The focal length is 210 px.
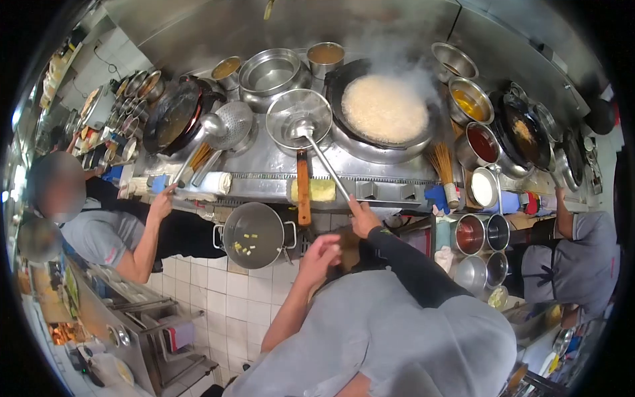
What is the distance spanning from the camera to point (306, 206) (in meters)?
0.652

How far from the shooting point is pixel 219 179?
749mm

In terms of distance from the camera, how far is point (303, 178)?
71.0 cm

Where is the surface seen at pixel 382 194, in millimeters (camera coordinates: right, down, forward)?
(232, -15, 714)

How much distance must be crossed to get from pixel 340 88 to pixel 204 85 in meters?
0.719

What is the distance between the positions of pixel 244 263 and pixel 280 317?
1.721 ft

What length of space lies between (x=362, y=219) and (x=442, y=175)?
0.399 metres

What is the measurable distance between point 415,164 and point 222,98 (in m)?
1.033

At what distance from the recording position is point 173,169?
93.2 cm

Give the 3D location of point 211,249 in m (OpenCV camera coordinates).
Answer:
(-0.559, 0.270, 0.953)

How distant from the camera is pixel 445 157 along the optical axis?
72.0 cm

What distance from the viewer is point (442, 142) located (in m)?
0.739

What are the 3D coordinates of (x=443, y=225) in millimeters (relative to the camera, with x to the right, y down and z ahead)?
(483, 105, 678)

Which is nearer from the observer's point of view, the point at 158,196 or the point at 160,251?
the point at 158,196

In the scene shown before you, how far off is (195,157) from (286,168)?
0.415 m

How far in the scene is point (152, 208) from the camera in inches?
21.51

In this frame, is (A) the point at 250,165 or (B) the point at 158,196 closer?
(B) the point at 158,196

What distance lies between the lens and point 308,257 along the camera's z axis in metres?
0.494

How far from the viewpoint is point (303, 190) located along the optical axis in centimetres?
68.5

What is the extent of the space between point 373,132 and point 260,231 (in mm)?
694
